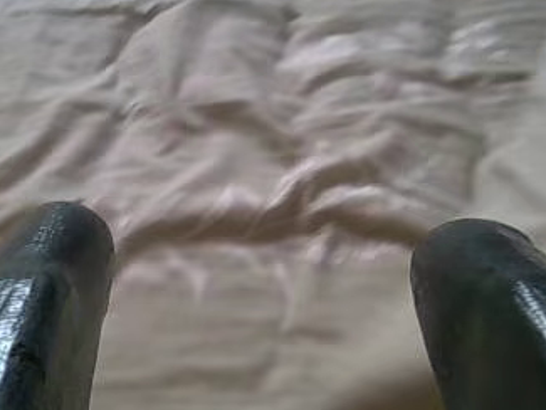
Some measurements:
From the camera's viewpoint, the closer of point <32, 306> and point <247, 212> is point <32, 306>.
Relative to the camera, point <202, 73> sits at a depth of fifty-seven centimetres.
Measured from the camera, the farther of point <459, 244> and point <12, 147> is point <12, 147>.
